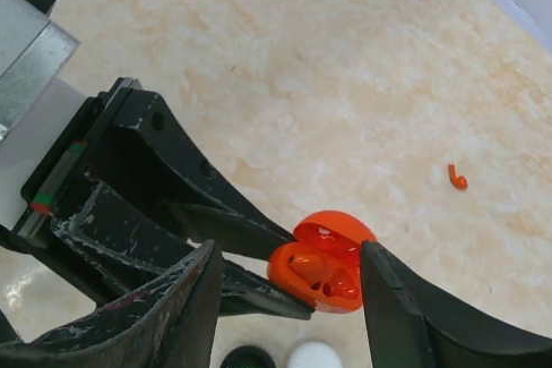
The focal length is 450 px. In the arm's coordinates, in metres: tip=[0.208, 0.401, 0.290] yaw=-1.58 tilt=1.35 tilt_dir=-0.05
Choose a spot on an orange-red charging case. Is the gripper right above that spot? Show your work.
Orange-red charging case: pixel (317, 266)
Where the gripper would land: (270, 291)
Gap right in the picture ≈ 0.020 m
Gap up in the picture ≈ 0.009 m
Picture right, in the arm's axes = (cos(yaw), sin(yaw)) = (cos(-1.58), sin(-1.58)) = (-0.009, -1.000)
Picture up, in the arm's axes = (-sin(yaw), cos(yaw)) = (1.000, -0.009)
Move = gap right · picture right + gap up · picture up = 0.020 · (-0.009, -1.000) + 0.009 · (1.000, -0.009) = (0.009, -0.020) m
Goal = tip + move = (0.208, 0.401) + (0.009, -0.020) = (0.217, 0.381) m
Distance to move = √(0.009² + (-0.020)²) = 0.022 m
Lined up (within 0.02 m)? 0.022 ≥ 0.02, so no
